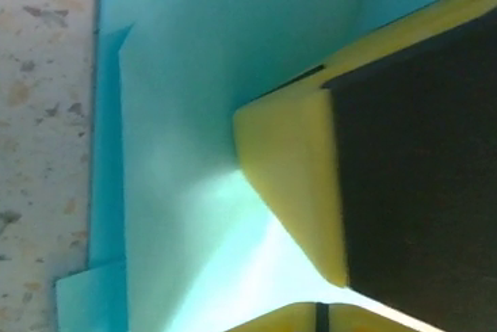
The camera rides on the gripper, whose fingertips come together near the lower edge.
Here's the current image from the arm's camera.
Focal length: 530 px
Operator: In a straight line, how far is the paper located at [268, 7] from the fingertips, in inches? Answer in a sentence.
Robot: The straight-line distance between the gripper tips and the paper located at [268, 7] is 2.6 in.
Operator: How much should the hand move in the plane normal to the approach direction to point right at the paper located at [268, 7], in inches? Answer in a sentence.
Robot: To line the gripper up with the paper located at [268, 7] in its own frame, it should move 0.5 in left and 1.8 in up.
